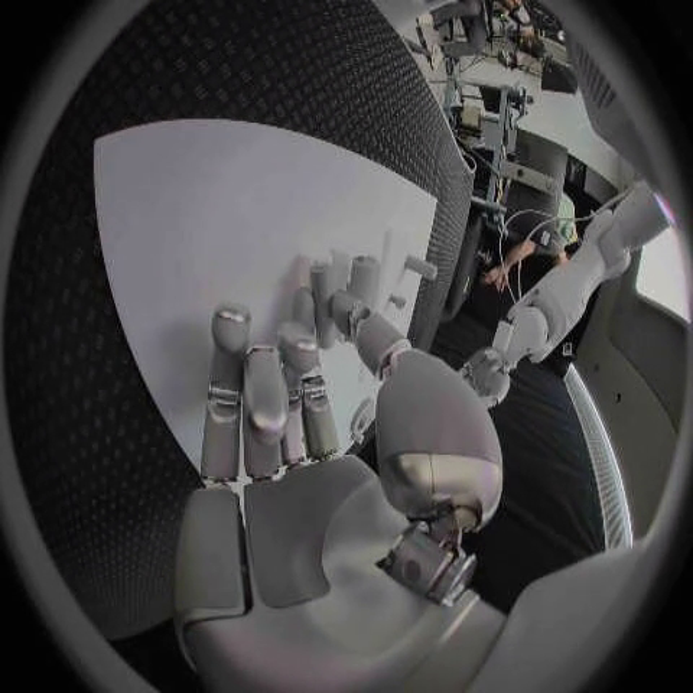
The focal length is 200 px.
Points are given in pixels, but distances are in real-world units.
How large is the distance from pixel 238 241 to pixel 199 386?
7.6 cm

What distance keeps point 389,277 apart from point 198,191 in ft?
0.663

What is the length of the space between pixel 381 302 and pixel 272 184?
0.547 feet

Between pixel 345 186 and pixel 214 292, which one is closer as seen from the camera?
pixel 214 292

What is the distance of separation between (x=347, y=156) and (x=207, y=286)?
4.84 inches

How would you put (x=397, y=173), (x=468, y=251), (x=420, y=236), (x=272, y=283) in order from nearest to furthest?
1. (x=272, y=283)
2. (x=397, y=173)
3. (x=420, y=236)
4. (x=468, y=251)

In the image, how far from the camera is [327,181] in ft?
0.390

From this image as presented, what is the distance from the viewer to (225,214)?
8.3 centimetres

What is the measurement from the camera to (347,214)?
0.145 m

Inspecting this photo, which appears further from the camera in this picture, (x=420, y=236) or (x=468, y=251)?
(x=468, y=251)

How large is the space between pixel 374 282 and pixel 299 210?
7.4 centimetres

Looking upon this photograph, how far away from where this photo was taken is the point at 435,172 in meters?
0.241

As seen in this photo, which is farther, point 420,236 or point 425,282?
point 425,282

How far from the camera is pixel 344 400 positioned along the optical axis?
271 millimetres

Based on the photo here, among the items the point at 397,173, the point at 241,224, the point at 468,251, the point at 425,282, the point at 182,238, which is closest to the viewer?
the point at 182,238

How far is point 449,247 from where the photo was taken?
1.427 ft

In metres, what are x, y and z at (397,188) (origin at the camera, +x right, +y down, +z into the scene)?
(0.062, -0.136, 0.180)

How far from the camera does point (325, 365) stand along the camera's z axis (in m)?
0.200

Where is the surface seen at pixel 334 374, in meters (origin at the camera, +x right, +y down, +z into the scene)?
(-0.007, 0.028, 0.223)

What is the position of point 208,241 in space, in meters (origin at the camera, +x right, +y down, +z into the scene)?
(-0.068, -0.043, 0.081)

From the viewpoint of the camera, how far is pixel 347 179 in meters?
0.131

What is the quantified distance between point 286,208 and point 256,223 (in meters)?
0.022

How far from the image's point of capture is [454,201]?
13.70 inches
